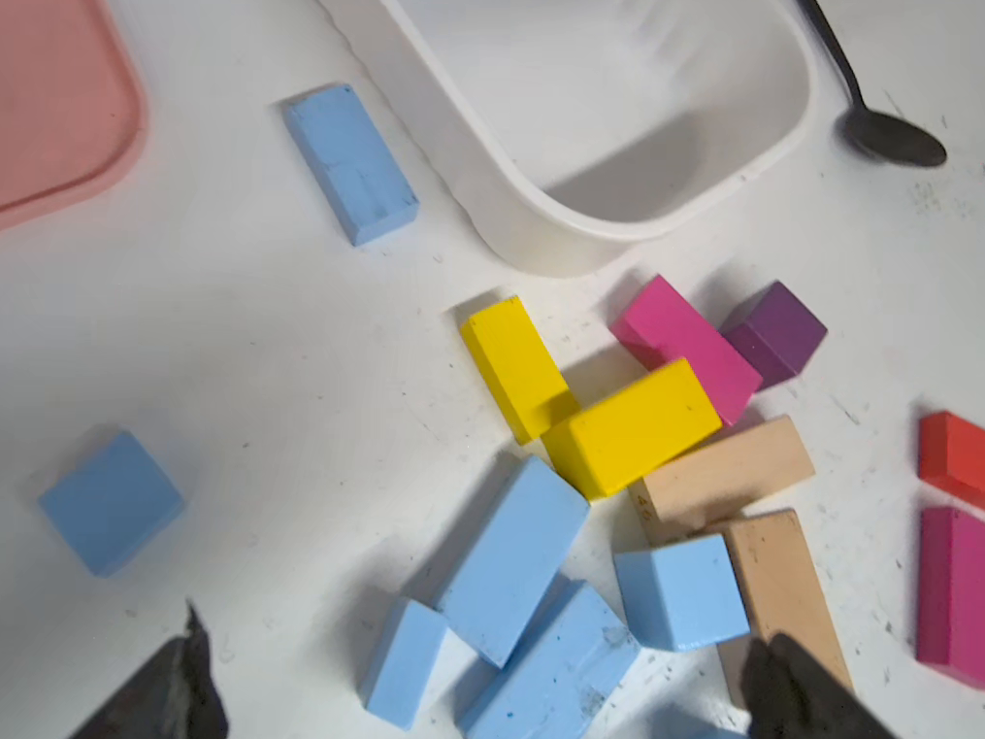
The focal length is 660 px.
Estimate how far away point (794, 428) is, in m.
0.269
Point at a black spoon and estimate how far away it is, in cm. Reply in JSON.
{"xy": [890, 139], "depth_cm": 34.9}
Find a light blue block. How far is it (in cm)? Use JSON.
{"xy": [489, 600], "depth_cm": 21.7}
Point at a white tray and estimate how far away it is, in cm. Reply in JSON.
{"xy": [592, 66], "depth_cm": 33.3}
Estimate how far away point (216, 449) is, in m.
0.226
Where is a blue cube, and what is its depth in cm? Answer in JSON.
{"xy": [683, 600], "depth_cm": 21.7}
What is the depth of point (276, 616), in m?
0.213
